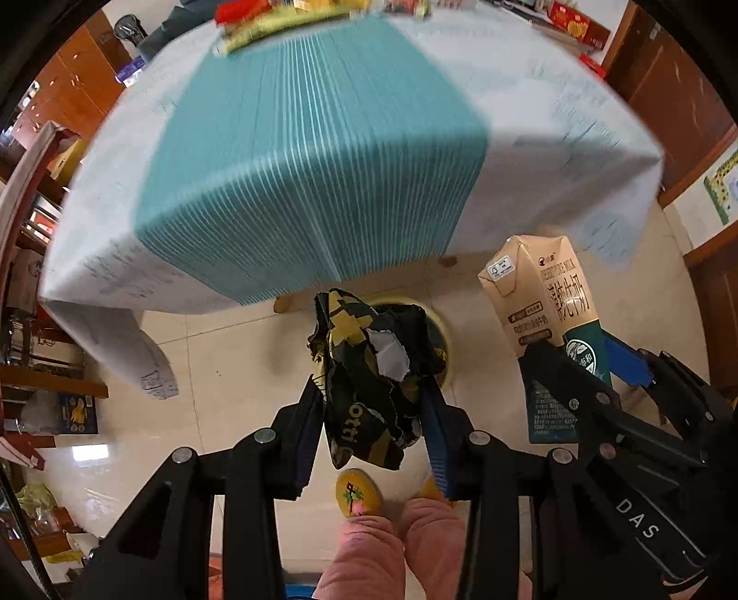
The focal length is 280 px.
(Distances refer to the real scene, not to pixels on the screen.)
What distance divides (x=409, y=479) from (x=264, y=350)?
535 mm

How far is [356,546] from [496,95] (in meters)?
0.695

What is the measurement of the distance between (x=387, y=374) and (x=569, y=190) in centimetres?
23.0

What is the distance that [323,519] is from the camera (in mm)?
640

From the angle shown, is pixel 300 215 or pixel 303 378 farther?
pixel 303 378

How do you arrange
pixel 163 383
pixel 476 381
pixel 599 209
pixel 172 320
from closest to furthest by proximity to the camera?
pixel 599 209 → pixel 163 383 → pixel 476 381 → pixel 172 320

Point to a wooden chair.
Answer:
[27,184]

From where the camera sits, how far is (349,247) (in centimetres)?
22.4

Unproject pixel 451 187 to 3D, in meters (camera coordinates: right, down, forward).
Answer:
(0.055, -0.083, 0.169)

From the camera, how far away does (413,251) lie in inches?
10.06

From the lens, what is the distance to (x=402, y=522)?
54.8cm

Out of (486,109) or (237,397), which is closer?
(486,109)

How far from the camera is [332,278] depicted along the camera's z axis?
27.8cm

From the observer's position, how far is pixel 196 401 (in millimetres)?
735

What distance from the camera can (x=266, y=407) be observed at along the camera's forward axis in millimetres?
723

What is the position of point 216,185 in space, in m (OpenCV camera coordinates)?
(-0.084, -0.071, 0.130)

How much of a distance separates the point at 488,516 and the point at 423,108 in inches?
7.27

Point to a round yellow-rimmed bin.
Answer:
(440, 333)

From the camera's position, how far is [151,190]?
13.4 centimetres
